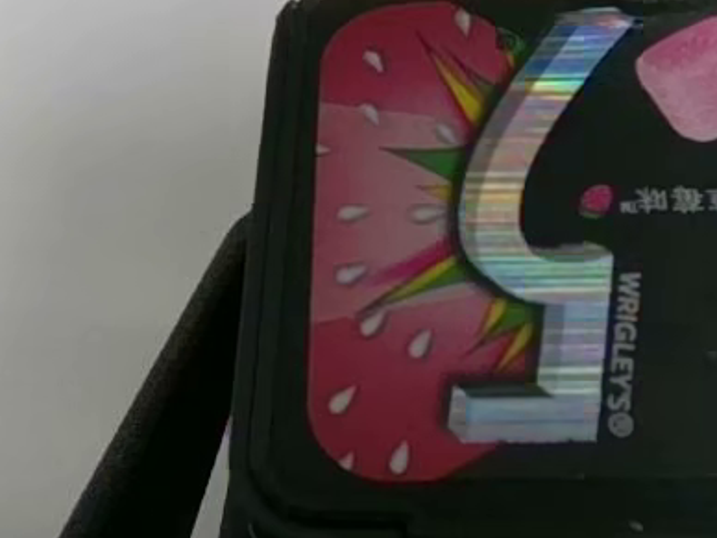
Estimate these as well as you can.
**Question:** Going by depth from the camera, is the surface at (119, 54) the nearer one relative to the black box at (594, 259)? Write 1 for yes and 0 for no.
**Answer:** 0

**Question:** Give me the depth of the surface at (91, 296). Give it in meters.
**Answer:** 0.168 m

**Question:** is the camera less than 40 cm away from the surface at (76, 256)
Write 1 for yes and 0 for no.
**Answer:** 1

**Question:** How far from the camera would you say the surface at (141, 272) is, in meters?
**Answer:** 0.169 m

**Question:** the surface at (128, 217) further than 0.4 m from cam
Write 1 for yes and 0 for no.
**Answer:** 0

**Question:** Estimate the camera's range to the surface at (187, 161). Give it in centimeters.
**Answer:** 17.4 cm

